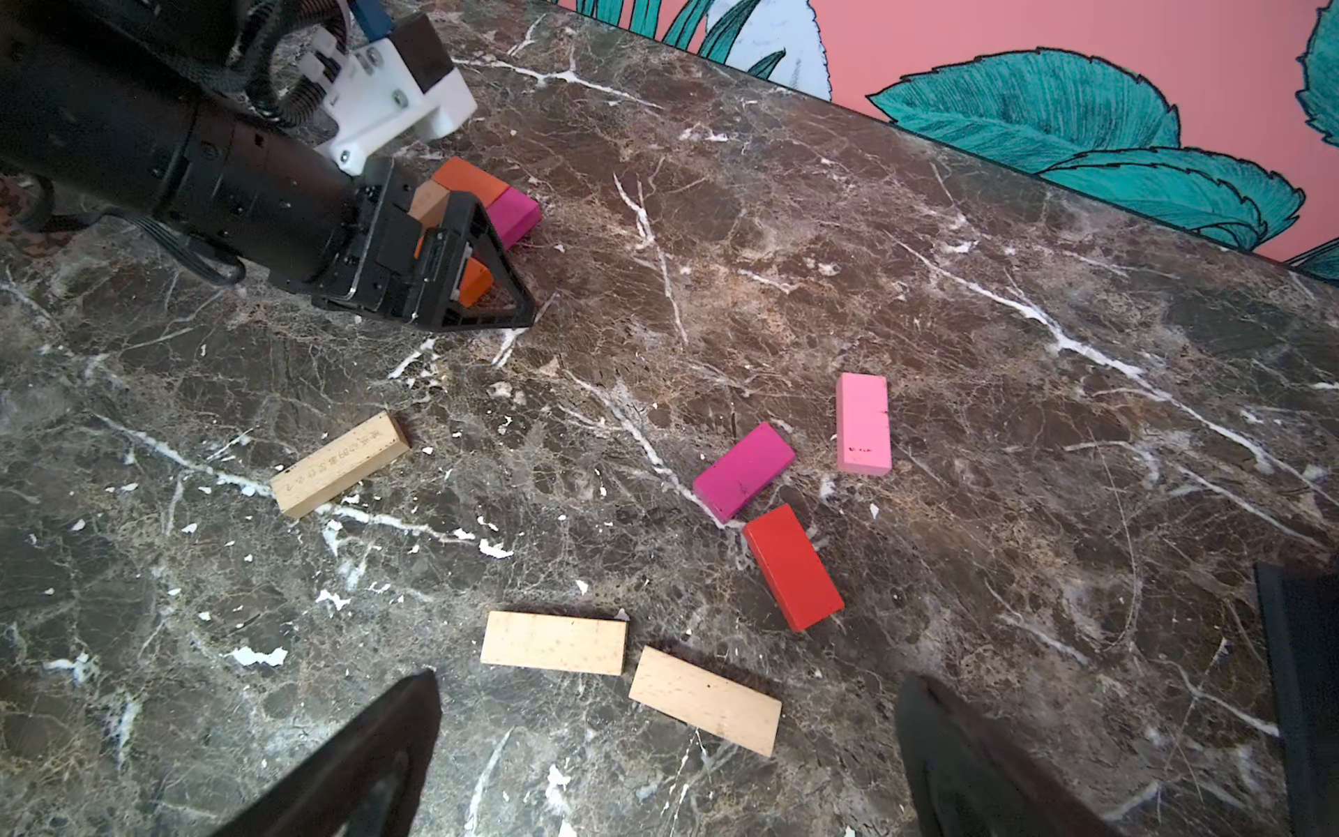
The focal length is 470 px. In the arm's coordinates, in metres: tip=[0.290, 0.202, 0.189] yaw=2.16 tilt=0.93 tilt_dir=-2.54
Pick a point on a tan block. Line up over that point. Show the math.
Tan block: pixel (555, 642)
Going straight down, the gripper lands at: (668, 689)
Offset right in the picture ≈ -0.060 m
Offset up in the picture ≈ 0.020 m
Picture right, in the arm's axes = (cos(yaw), sin(yaw)) = (cos(2.16), sin(2.16)) = (-0.556, 0.831)
Picture up, in the arm's axes = (-sin(yaw), cos(yaw)) = (-0.831, -0.556)
Move = offset right · picture right + offset up · picture up = -0.060 · (-0.556, 0.831) + 0.020 · (-0.831, -0.556) = (0.017, -0.061) m
Target = tip + move = (0.290, 0.202) + (0.017, -0.061) = (0.307, 0.141) m
Distance to move = √(0.017² + (-0.061)²) = 0.063 m
Lined up to begin with (within 0.02 m)? 0.063 ≥ 0.02, so no
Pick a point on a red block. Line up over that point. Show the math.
Red block: pixel (793, 567)
Going straight down, the gripper lands at: (668, 689)
Offset right in the picture ≈ 0.071 m
Offset up in the picture ≈ 0.057 m
Picture right, in the arm's axes = (cos(yaw), sin(yaw)) = (cos(2.16), sin(2.16)) = (-0.556, 0.831)
Picture up, in the arm's axes = (-sin(yaw), cos(yaw)) = (-0.831, -0.556)
Move = offset right · picture right + offset up · picture up = 0.071 · (-0.556, 0.831) + 0.057 · (-0.831, -0.556) = (-0.087, 0.027) m
Target = tip + move = (0.290, 0.202) + (-0.087, 0.027) = (0.203, 0.229) m
Distance to move = √((-0.087)² + 0.027²) = 0.091 m
Lined up to begin with (within 0.02 m)? 0.091 ≥ 0.02, so no
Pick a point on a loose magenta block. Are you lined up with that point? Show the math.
Loose magenta block: pixel (745, 471)
Going straight down, the gripper lands at: (668, 689)
Offset right in the picture ≈ 0.046 m
Offset up in the picture ≈ 0.110 m
Picture right, in the arm's axes = (cos(yaw), sin(yaw)) = (cos(2.16), sin(2.16)) = (-0.556, 0.831)
Picture up, in the arm's axes = (-sin(yaw), cos(yaw)) = (-0.831, -0.556)
Move = offset right · picture right + offset up · picture up = 0.046 · (-0.556, 0.831) + 0.110 · (-0.831, -0.556) = (-0.117, -0.023) m
Target = tip + move = (0.290, 0.202) + (-0.117, -0.023) = (0.173, 0.179) m
Distance to move = √((-0.117)² + (-0.023)²) = 0.119 m
Lined up (within 0.02 m)? 0.119 ≥ 0.02, so no
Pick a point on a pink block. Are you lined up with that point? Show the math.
Pink block: pixel (863, 433)
Going straight down, the gripper lands at: (668, 689)
Offset right in the picture ≈ 0.122 m
Offset up in the picture ≈ 0.135 m
Picture right, in the arm's axes = (cos(yaw), sin(yaw)) = (cos(2.16), sin(2.16)) = (-0.556, 0.831)
Picture up, in the arm's axes = (-sin(yaw), cos(yaw)) = (-0.831, -0.556)
Move = offset right · picture right + offset up · picture up = 0.122 · (-0.556, 0.831) + 0.135 · (-0.831, -0.556) = (-0.180, 0.026) m
Target = tip + move = (0.290, 0.202) + (-0.180, 0.026) = (0.110, 0.228) m
Distance to move = √((-0.180)² + 0.026²) = 0.182 m
Lined up (within 0.02 m)? 0.182 ≥ 0.02, so no
